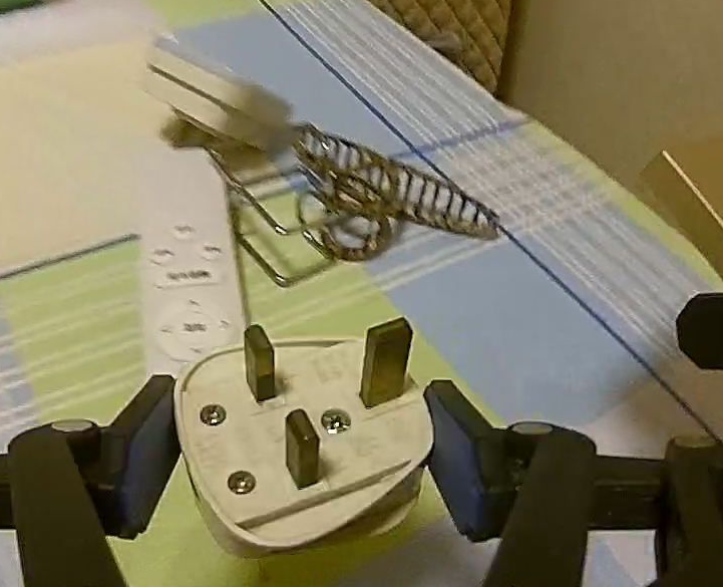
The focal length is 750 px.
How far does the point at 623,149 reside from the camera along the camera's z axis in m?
0.948

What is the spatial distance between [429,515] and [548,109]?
885mm

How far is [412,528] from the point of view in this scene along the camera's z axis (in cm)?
24.3

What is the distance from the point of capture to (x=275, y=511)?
0.429 ft

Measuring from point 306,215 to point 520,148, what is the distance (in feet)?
0.459

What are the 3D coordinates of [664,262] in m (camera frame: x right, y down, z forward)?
(0.152, -0.013, 0.356)

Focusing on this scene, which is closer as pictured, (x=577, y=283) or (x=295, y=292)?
(x=295, y=292)

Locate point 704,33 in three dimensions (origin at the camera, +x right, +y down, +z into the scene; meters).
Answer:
(0.409, -0.293, 0.779)

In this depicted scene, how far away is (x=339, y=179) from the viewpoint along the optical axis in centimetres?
35.9

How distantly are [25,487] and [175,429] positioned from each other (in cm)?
5.6

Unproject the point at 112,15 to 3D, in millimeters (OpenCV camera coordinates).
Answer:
(-166, -184, 458)

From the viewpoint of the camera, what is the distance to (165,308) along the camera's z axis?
0.278 metres

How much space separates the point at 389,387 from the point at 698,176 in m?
0.099

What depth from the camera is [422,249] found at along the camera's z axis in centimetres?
34.1

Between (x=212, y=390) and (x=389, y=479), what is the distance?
0.131ft

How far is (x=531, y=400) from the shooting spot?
287mm

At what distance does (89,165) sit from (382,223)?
5.80 inches

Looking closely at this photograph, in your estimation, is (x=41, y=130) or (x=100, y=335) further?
(x=41, y=130)

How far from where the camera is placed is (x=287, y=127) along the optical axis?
1.210 ft

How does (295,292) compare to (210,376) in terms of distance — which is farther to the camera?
(295,292)

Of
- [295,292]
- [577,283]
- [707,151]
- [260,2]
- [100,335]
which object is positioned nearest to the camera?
[707,151]

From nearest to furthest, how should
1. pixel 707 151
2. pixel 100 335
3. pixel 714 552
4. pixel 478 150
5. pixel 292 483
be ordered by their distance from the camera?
pixel 714 552, pixel 292 483, pixel 707 151, pixel 100 335, pixel 478 150

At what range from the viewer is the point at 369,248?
331mm
